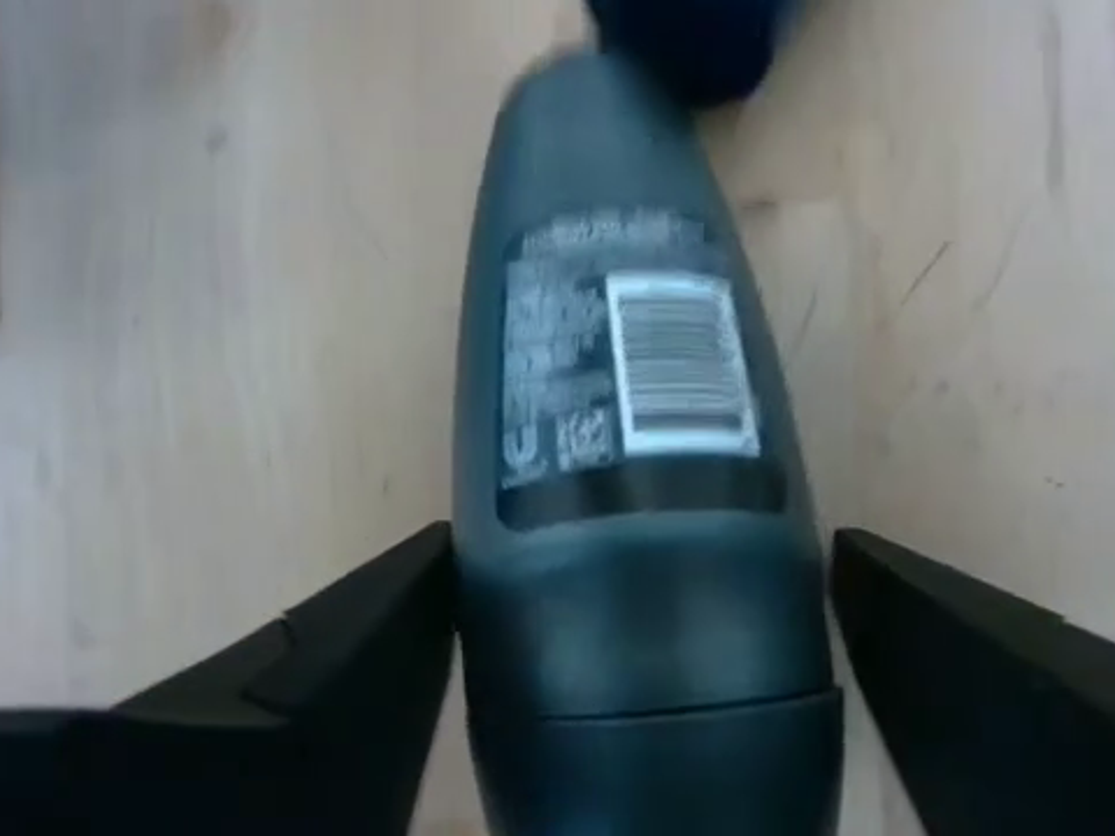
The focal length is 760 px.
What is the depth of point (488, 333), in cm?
8.4
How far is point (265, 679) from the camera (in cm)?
6.2
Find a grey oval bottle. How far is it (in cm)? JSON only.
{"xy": [630, 442], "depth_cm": 7.4}
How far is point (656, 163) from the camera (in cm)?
8.9
